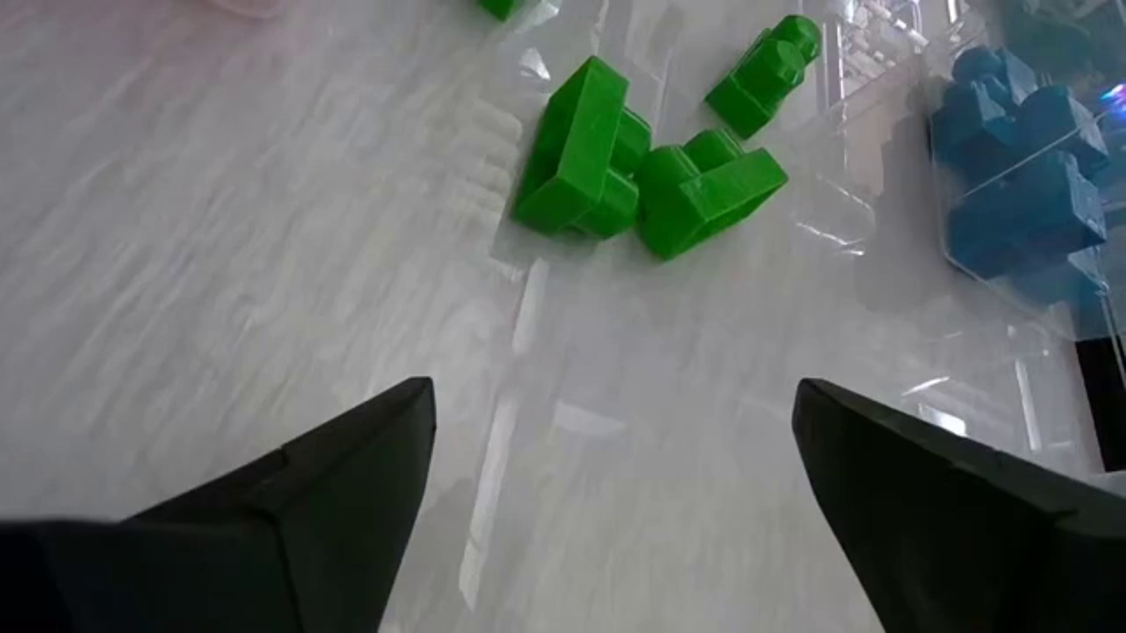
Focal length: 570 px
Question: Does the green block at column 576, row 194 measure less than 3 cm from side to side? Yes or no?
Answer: No.

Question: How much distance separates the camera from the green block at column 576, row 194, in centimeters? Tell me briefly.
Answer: The green block at column 576, row 194 lies at roughly 19.3 cm from the camera.

